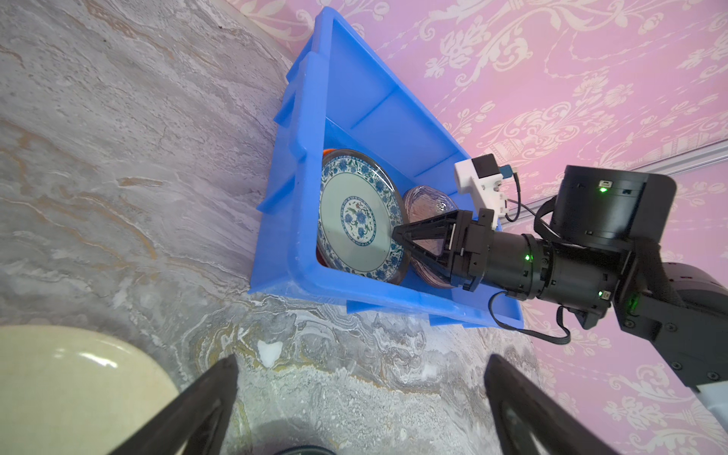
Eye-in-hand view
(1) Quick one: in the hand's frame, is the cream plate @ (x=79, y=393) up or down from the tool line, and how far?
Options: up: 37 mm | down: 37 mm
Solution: down: 37 mm
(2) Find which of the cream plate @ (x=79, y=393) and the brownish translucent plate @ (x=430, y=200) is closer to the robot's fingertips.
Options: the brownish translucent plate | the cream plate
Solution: the cream plate
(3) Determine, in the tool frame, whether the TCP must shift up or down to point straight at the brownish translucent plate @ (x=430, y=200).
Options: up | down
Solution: down
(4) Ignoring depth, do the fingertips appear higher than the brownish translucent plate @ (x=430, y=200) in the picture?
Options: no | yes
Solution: no
